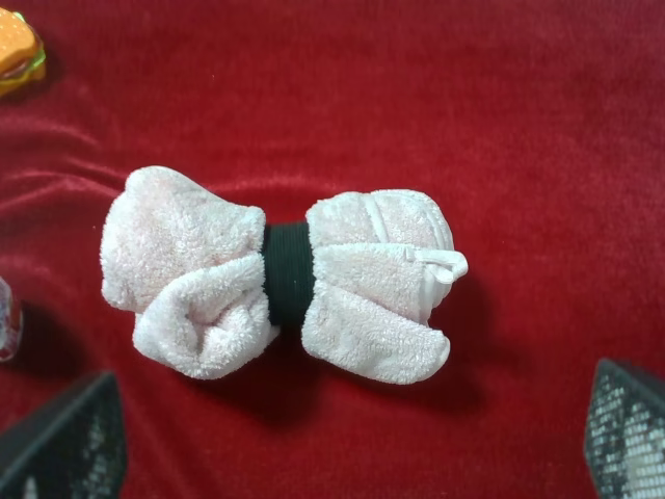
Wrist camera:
Measured in 3D, the distance from the spot at pixel 624,483 to the pink rolled towel near 282,282 is 23 centimetres.
Along the camera's viewing axis, the spot at pixel 624,483 is 11 centimetres out.
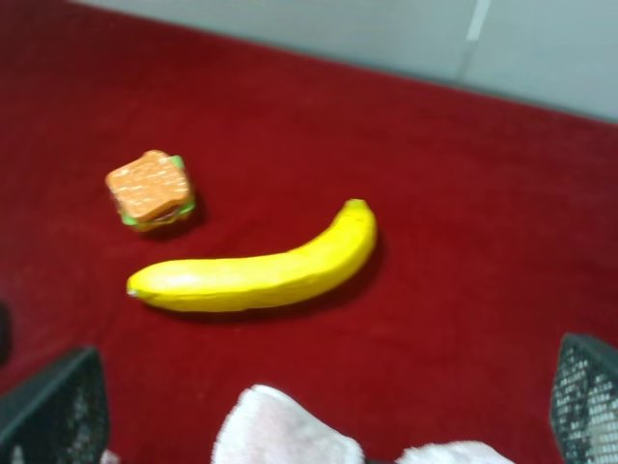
Measured in 3D, the distance from the banana near 262,271 to the orange sandwich toy near 150,188 is 11 centimetres.
Along the camera's viewing axis, the banana near 262,271 is 41 centimetres out.
